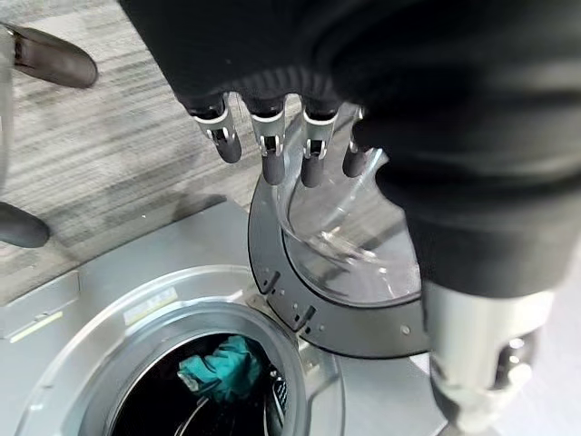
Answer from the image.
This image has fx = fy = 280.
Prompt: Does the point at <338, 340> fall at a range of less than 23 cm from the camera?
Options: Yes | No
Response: No

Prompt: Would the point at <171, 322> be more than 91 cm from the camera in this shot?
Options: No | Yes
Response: No

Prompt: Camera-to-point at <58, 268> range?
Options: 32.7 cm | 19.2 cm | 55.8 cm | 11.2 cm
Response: 55.8 cm

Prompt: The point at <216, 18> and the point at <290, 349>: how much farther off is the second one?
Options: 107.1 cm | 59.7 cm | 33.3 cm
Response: 33.3 cm

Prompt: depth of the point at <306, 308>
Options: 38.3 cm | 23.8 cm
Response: 38.3 cm

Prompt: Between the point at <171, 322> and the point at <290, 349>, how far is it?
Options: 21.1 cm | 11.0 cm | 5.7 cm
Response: 21.1 cm

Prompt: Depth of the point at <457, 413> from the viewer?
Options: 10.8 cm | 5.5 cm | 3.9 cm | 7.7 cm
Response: 7.7 cm

